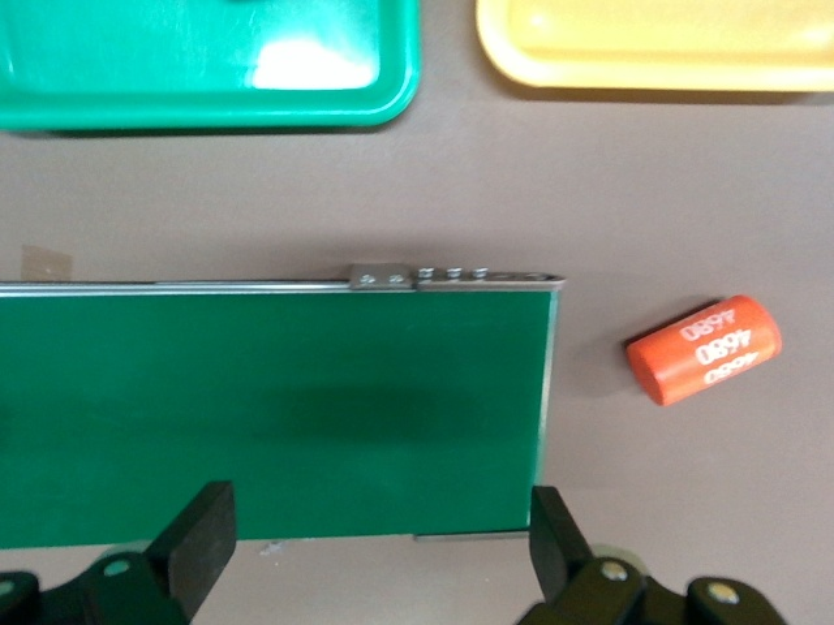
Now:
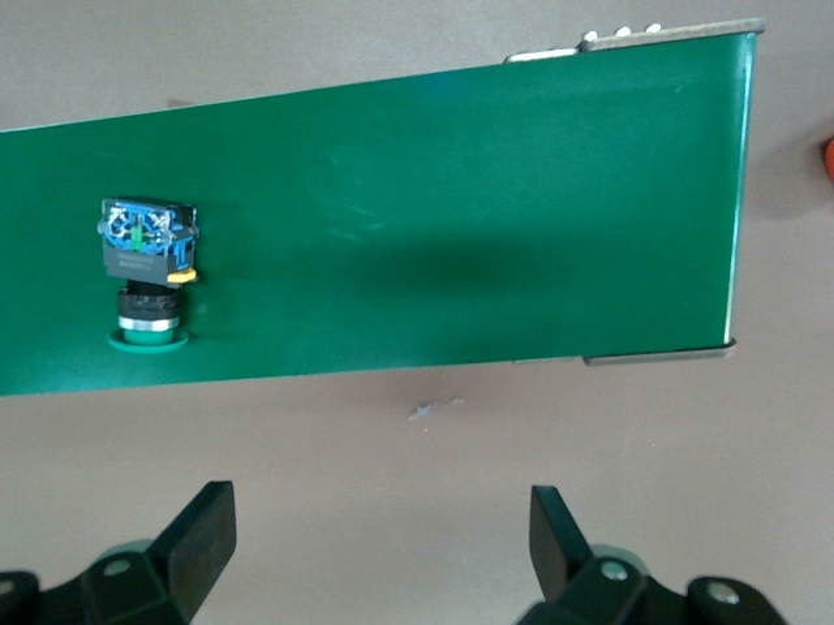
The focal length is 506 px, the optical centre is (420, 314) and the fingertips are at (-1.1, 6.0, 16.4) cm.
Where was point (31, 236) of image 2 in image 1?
out of view
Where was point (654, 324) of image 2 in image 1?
[471, 510]
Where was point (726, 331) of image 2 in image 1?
[530, 516]
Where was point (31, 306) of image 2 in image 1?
out of view
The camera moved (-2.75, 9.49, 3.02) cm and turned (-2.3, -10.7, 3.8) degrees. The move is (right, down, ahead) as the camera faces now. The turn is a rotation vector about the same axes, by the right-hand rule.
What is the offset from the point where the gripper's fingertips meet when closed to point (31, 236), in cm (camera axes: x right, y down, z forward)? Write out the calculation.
In image 1: out of view, so can't triangulate
Depth by eye: about 27.2 cm
Right of the camera: about -21.2 cm
Down from the camera: about -4.3 cm
Offset = (right, down, depth) - fingertips = (-21.2, -4.3, 27.2) - (-1.1, 6.0, 16.4) = (-20.1, -10.3, 10.8) cm
Would closing now pinch that exact spot? no
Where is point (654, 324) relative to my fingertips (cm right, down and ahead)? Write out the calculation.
In image 1: (471, 510)
Lens distortion: small
With the camera's turn undone = (471, 510) rotated by (2.3, 10.7, -3.8) degrees = (581, 487)
Parallax in y = 487 - 324 = 163 px
Pixels from centre = 487 - 314 = 173 px
Depth = (focal length * move down - pixels from centre * move ahead) / parallax = (506 * 9.49 - 173 * 3.02) / 163 = (4801.94 - 522.46) / 163 = 4279.48 / 163 = 26.3 cm
Right of the camera = (x - centre x) * depth / focal length = (654 - 420) * 26.3 / 506 = 12.2 cm
Down from the camera = (y - centre y) * depth / focal length = (324 - 314) * 26.3 / 506 = 0.5 cm
Offset = (right, down, depth) - fingertips = (12.2, 0.5, 26.3) - (-1.1, 6.0, 16.4) = (13.3, -5.5, 9.9) cm
Would closing now pinch that exact spot? no
